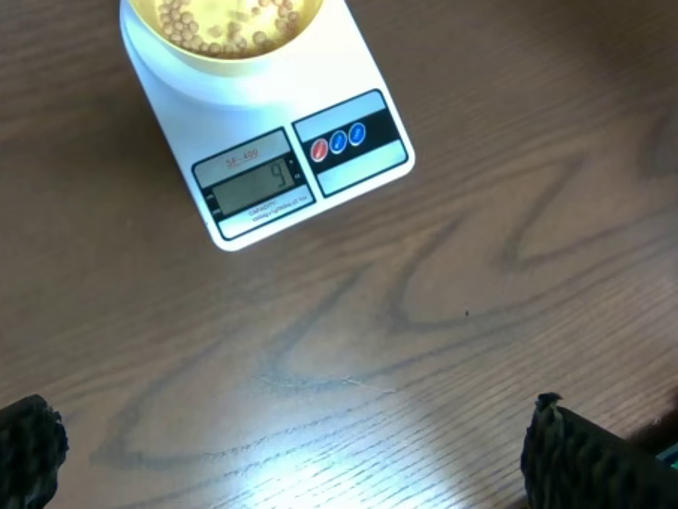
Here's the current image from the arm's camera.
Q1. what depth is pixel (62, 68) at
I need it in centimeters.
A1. It's roughly 32.3 cm from the lens.

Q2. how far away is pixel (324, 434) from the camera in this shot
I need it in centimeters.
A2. It's roughly 32.7 cm from the lens.

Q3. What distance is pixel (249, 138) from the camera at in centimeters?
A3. Its depth is about 31.9 cm.

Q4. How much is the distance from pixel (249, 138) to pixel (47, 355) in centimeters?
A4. About 19.4 cm.

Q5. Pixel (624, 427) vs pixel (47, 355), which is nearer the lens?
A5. That would be pixel (47, 355).

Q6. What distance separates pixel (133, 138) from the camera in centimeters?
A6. Depth: 32.7 cm.

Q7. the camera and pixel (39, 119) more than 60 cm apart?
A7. No

